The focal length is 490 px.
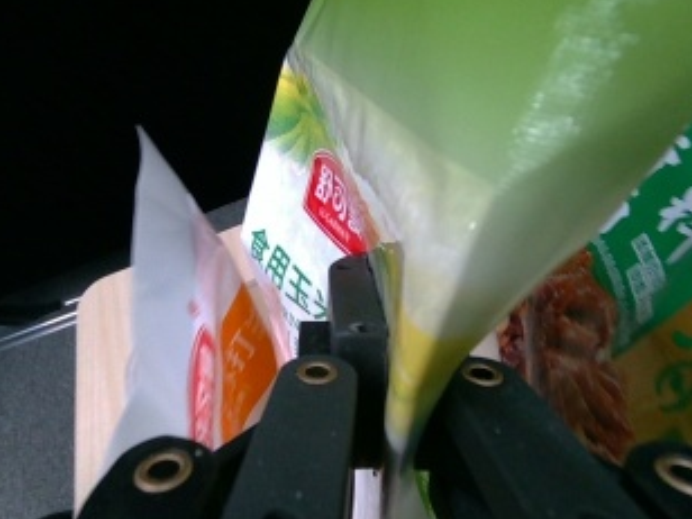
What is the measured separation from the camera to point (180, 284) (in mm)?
151

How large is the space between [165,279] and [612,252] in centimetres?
17.5

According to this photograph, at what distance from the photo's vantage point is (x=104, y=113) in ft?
2.59

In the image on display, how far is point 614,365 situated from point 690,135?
8.7 cm

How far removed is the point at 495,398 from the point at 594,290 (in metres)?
0.17

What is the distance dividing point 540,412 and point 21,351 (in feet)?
4.45

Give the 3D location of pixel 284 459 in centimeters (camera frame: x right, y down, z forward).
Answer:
(-0.7, 2.3, 5.5)

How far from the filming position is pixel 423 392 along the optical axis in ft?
0.24

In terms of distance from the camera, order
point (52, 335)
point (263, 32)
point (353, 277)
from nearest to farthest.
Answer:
point (353, 277)
point (263, 32)
point (52, 335)

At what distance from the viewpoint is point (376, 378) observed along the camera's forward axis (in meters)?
0.08

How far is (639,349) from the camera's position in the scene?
175 mm

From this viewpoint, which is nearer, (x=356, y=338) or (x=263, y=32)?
(x=356, y=338)

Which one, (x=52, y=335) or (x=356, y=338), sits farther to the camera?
(x=52, y=335)

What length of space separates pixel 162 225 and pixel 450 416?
11.8 centimetres

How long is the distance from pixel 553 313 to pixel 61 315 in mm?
1240

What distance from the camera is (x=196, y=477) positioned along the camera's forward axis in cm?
5.4

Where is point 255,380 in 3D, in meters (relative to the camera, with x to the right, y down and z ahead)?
(-0.038, 0.050, 0.200)

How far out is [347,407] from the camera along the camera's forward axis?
0.213 feet

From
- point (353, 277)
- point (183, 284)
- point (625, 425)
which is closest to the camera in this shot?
point (353, 277)

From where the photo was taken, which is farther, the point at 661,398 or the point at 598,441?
the point at 598,441

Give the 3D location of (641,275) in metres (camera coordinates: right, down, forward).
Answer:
(0.110, 0.006, 0.188)

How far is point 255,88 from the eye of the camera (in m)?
0.86

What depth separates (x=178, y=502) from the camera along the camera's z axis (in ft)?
0.17
